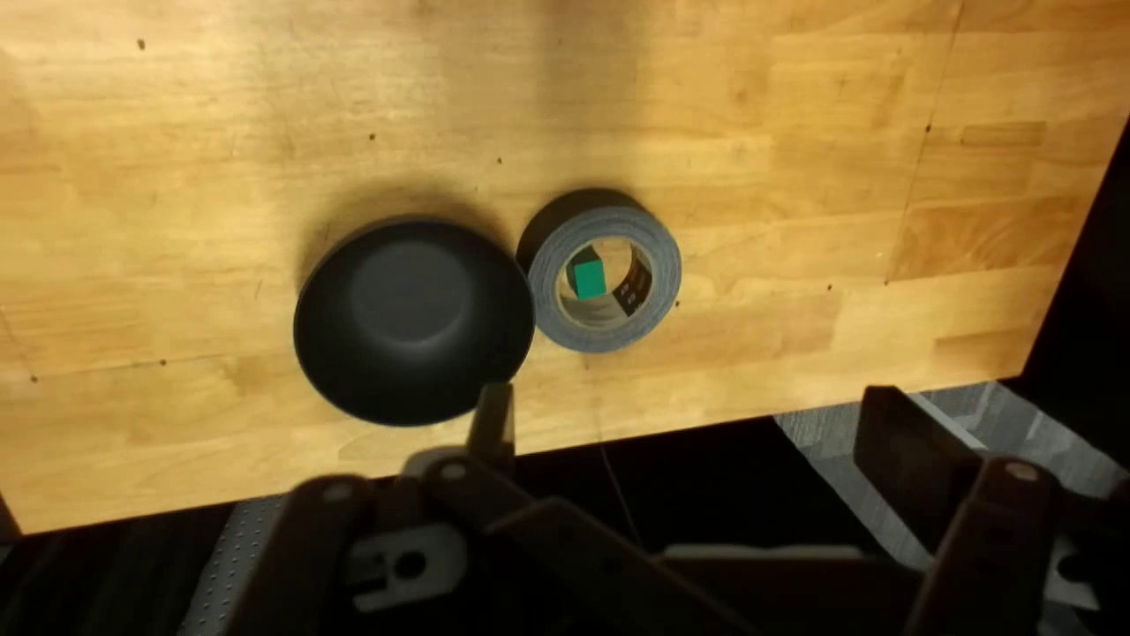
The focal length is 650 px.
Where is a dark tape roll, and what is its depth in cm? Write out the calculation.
Location: (594, 325)
Edge pixels: (580, 191), (624, 345)
Apparent span = sqrt((624 - 580)^2 + (345 - 191)^2) = 160 px
Real span: about 13.2 cm
Depth = focal length * real span / apparent span = 650 * 13.2 / 160 = 53.6 cm
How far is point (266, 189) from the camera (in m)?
0.46
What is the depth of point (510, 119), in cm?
47.7
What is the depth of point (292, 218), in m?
0.47
